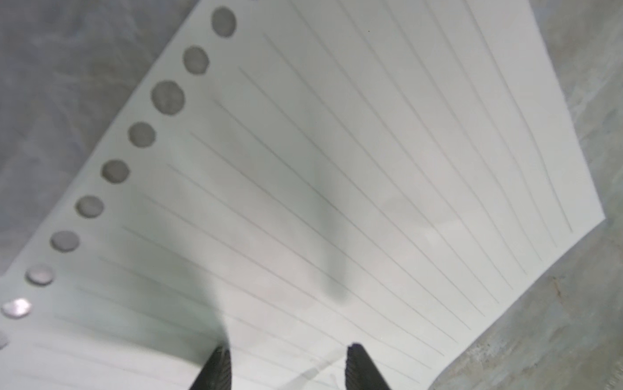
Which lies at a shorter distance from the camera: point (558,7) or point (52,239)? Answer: point (52,239)
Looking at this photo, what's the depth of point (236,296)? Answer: 88mm
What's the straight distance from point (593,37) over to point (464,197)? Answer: 69mm
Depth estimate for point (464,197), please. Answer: 111mm
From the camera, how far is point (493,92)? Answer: 97mm
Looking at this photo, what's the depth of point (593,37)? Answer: 111mm
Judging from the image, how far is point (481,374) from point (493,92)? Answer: 162mm
